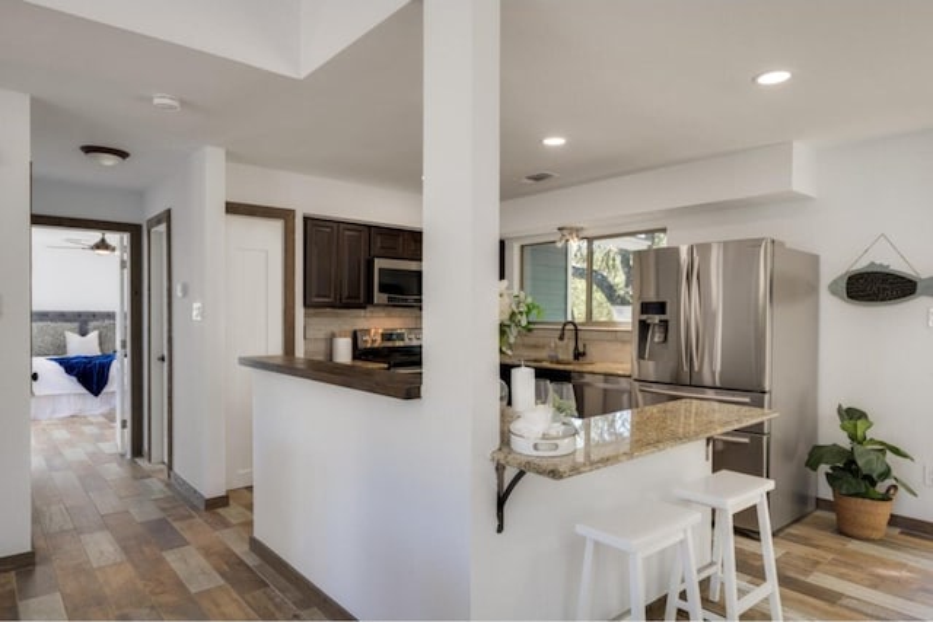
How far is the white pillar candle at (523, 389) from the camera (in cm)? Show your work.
Opposite edges: (522, 365), (522, 411)
True size ≈ 16.8 cm
Apparent size = 411 - 365 = 46 px
Focal length ≈ 570 px
Depth = focal length × true size / apparent size = 570 × 16.8 / 46 = 208.2 cm
